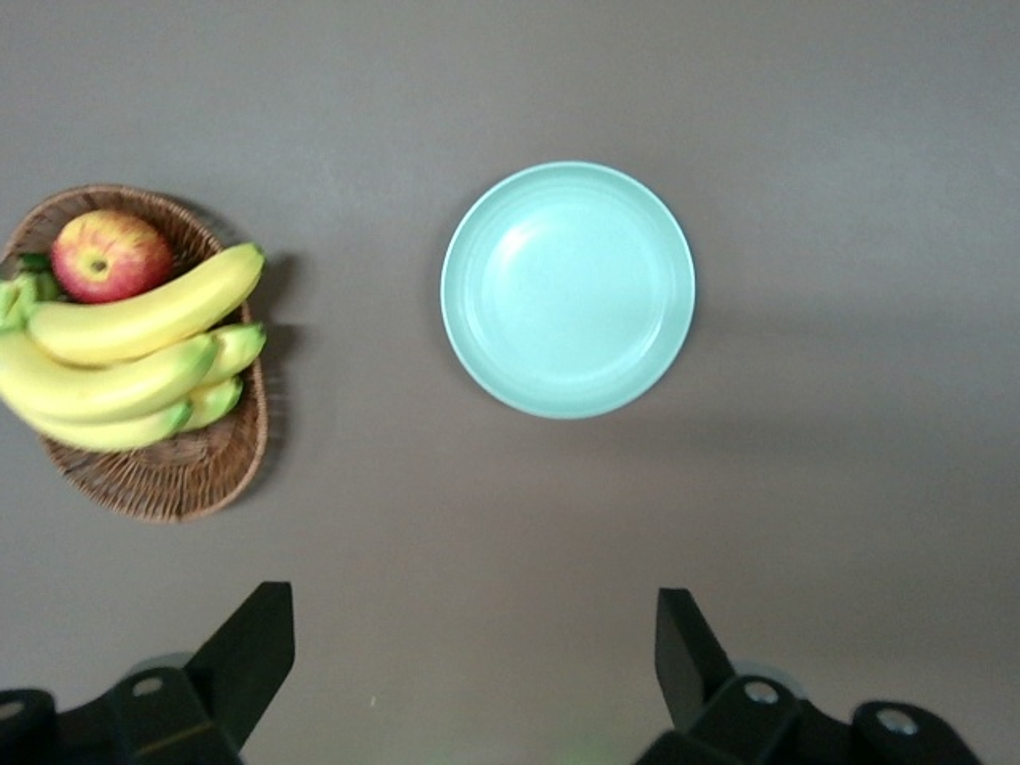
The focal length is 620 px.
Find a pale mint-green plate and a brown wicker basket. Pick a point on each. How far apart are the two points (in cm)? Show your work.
Pale mint-green plate: at (568, 287), depth: about 50.5 cm
Brown wicker basket: at (150, 461), depth: about 54.9 cm
Gap in the image plane: about 39.8 cm
Depth gap = 54.9 - 50.5 = 4.4 cm
Straight-line distance = sqrt(gap in the image plane^2 + depth gap^2) = sqrt(39.8^2 + 4.4^2) = 40.0 cm
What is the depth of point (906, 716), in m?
0.10
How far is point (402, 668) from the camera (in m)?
0.60
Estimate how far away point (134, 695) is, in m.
0.10
